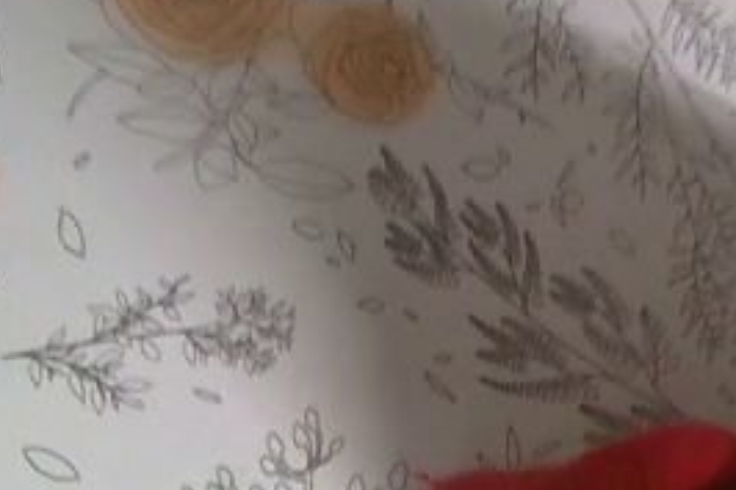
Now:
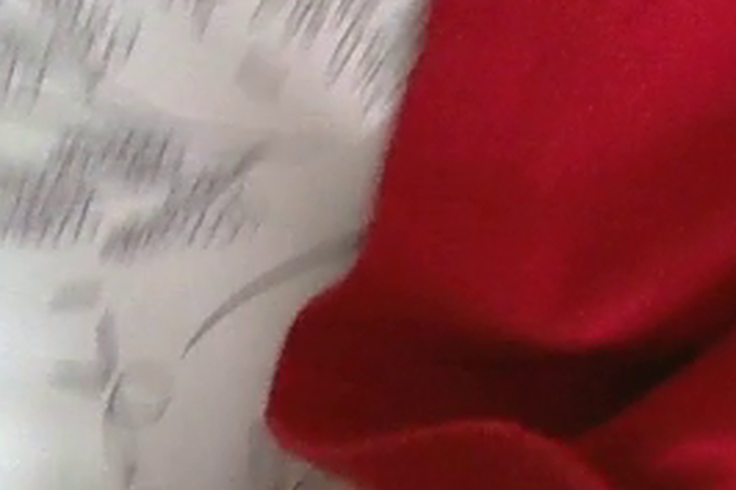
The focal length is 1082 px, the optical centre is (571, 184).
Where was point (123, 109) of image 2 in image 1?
[666, 395]
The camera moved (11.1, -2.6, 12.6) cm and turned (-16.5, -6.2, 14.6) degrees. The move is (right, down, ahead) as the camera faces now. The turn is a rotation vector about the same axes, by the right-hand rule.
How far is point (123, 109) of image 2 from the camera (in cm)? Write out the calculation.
In image 1: (666, 395)
Lens distortion: small
Corrected for the turn = (666, 395) rotated by (16.5, 6.2, -14.6) degrees = (794, 38)
Shift in x = 794 − 123 = 671 px
Pixels from centre = 794 − 571 = 223 px
Depth = (focal length × move right − pixels from centre × move ahead) / shift = (1082 × 11.1 − 223 × 12.6) / 671 = (12010.2 − 2809.8) / 671 = 9200.4 / 671 = 13.7 cm
